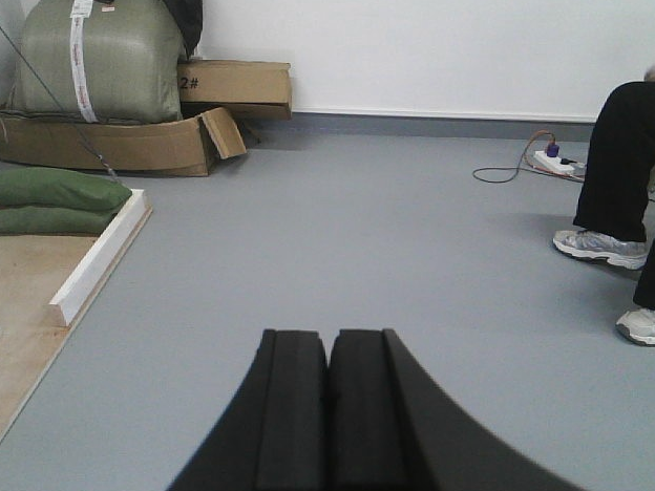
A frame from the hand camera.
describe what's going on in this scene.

it's an indoor space with a smooth grey floor and a plain white wall at the back. on the left there are cardboard boxes, a big green bundle with a white strap, and some folded green fabric by a wooden board with a white edge. on the right you can see the legs of someone in dark trousers and sneakers, with a power strip and cables on the floor behind them.

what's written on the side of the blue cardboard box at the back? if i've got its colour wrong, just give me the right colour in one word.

brown

Assess if the point at (248, 98) is at a larger distance from the camera than the grey floor at (391, 236). (yes/no)

yes

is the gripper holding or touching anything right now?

no, nothing that i can see

Estimate, in the real 3D scene, the distance from the power strip at (555, 159) to the point at (548, 199).

~0.36 m

